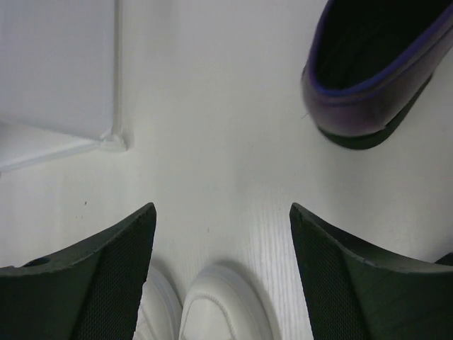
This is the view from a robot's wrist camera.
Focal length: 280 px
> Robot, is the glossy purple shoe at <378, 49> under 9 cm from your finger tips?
nope
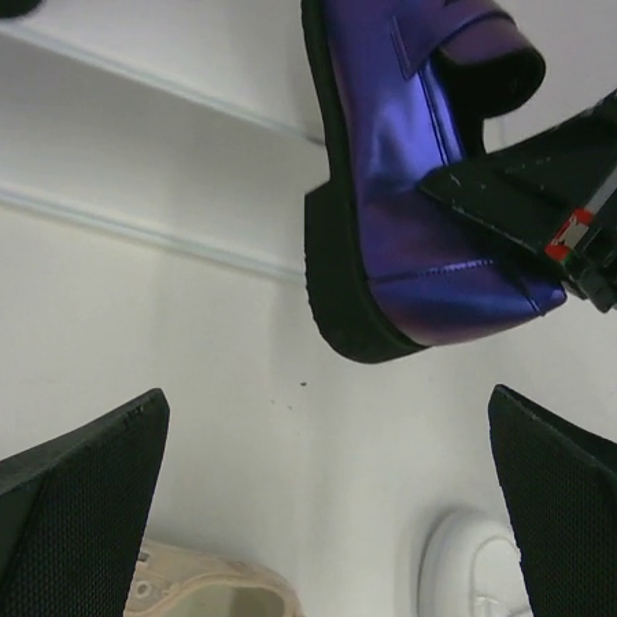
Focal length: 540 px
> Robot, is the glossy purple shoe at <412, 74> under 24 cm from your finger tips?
yep
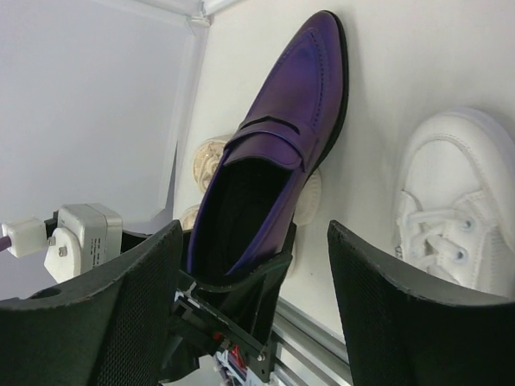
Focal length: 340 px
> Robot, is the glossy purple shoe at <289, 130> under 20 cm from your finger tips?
yep
